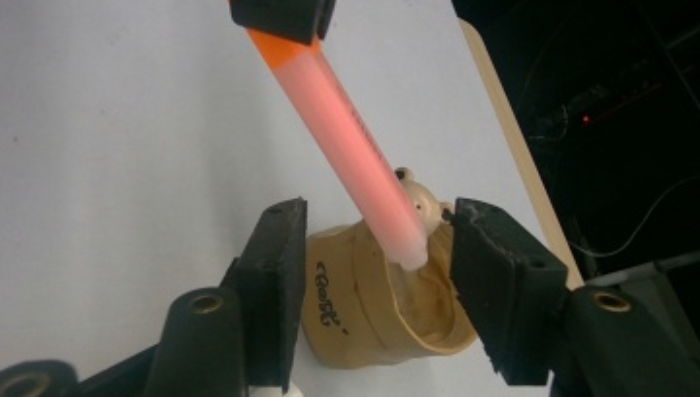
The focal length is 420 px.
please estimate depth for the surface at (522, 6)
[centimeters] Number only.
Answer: 145.1
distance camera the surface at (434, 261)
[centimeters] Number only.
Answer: 23.6
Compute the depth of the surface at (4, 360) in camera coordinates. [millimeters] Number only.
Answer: 154
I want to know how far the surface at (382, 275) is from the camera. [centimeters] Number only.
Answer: 18.5
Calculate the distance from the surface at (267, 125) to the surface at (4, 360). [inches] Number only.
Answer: 7.4
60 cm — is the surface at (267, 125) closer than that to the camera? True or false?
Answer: true
